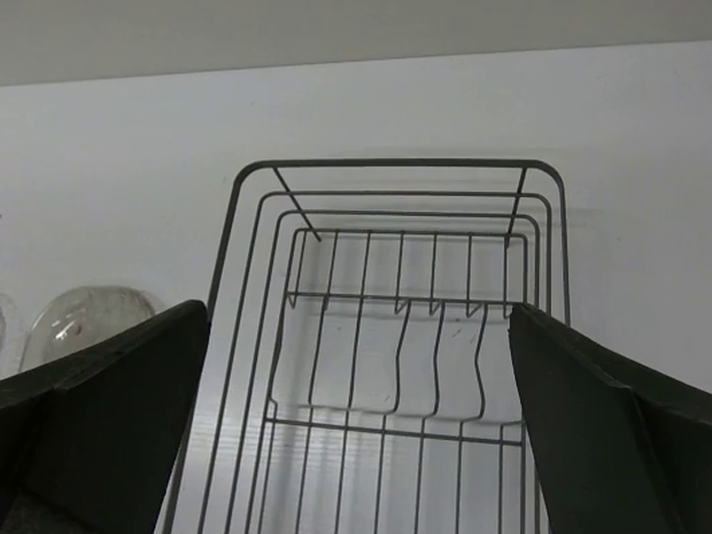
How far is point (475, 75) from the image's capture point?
0.529 metres

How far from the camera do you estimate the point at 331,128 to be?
54.6cm

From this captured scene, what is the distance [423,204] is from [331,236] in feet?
0.301

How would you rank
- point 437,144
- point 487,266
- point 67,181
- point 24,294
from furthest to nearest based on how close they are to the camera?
1. point 67,181
2. point 24,294
3. point 437,144
4. point 487,266

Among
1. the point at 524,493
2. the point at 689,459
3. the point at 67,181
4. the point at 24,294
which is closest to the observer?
the point at 689,459

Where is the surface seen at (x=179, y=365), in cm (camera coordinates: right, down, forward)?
(-4.3, 2.4, 13.1)

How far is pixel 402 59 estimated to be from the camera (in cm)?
55.4

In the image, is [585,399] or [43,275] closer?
[585,399]

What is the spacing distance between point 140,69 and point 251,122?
16.5cm

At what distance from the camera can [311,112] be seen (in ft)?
1.830

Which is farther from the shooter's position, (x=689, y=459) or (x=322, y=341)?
(x=322, y=341)

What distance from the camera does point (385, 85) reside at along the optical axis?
1.800 feet

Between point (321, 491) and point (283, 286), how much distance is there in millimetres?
182

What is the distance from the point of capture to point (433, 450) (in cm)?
42.3

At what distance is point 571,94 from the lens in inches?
19.65

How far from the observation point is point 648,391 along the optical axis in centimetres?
8.2

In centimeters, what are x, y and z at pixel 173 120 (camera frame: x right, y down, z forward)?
(-20.6, -16.6, 59.6)

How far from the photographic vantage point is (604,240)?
448mm

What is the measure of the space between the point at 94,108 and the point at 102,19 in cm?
12.0

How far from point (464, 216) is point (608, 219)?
0.126 m

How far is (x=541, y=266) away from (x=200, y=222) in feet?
1.102

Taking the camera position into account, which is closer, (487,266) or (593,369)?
(593,369)

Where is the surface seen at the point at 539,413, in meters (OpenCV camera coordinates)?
(0.043, 0.034, 0.121)
